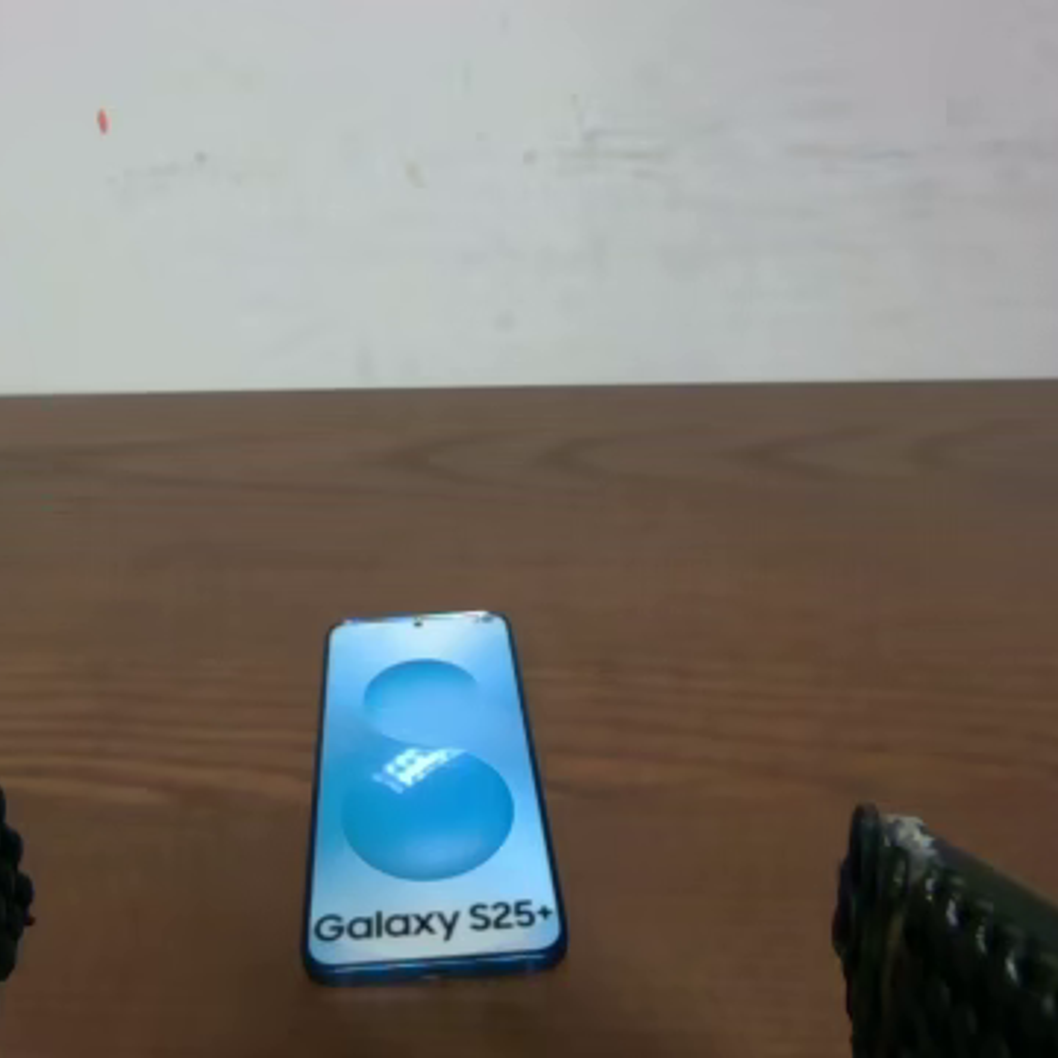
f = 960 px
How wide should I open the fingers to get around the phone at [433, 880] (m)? 0.074
